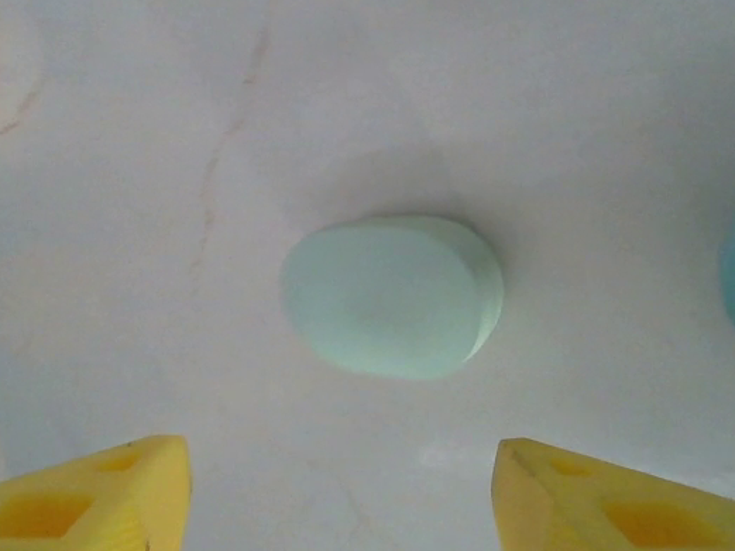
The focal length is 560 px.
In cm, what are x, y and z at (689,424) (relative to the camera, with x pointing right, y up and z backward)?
(7.6, -3.5, -13.6)

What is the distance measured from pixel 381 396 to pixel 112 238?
0.137m

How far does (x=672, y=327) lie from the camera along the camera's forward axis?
0.132 meters

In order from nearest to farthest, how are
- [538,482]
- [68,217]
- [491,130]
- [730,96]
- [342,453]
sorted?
1. [538,482]
2. [730,96]
3. [491,130]
4. [342,453]
5. [68,217]

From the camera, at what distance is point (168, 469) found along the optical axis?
82 millimetres

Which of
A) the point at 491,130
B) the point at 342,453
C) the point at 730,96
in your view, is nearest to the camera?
the point at 730,96

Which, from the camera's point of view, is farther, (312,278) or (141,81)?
(141,81)

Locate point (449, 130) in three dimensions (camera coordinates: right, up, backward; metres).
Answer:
(0.021, 0.038, -0.145)

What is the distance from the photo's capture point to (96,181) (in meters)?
0.226

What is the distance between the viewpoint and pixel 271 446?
0.700 feet

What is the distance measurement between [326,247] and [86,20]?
14.5 cm

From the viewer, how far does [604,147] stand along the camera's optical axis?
0.421 feet

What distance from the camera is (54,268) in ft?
0.858

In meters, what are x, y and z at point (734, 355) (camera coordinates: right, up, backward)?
(0.081, -0.018, -0.127)

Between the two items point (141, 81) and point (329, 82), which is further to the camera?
point (141, 81)

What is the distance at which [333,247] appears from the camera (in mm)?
144

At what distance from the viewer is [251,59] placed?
0.171 m

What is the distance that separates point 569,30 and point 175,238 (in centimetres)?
15.2

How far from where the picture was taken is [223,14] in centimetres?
17.2

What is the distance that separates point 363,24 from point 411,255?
0.067 m

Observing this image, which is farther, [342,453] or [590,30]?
[342,453]

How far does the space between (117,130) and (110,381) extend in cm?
12.2

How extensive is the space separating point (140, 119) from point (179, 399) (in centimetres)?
11.8
